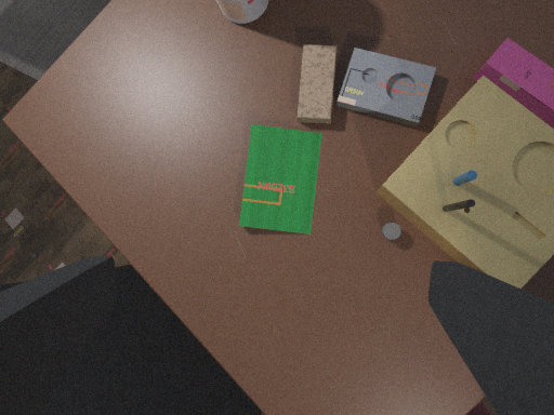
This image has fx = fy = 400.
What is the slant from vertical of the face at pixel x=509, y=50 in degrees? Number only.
55
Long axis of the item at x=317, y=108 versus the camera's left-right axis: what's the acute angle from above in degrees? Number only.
85
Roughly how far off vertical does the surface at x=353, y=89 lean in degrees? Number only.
90
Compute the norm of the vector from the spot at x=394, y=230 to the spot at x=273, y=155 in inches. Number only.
5
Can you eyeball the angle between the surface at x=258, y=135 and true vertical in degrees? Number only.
79
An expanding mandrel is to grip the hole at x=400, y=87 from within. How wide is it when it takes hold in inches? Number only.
1
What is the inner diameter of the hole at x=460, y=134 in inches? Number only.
1
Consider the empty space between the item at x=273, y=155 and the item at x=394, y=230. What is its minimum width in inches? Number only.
3
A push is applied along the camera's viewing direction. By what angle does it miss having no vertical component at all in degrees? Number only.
81
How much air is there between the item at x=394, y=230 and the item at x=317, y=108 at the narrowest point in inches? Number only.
4
